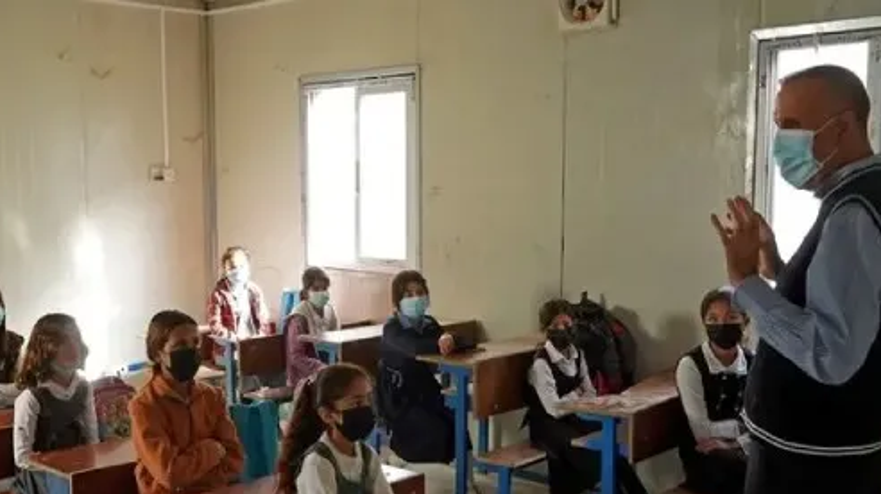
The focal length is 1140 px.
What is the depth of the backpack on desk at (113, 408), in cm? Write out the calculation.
Edge pixels: (112, 375), (112, 438)
Actual size ≈ 23.8 cm
Apparent size = 438 − 375 = 63 px
Distance = focal length × actual size / apparent size = 1140 × 23.8 / 63 = 430.7 cm
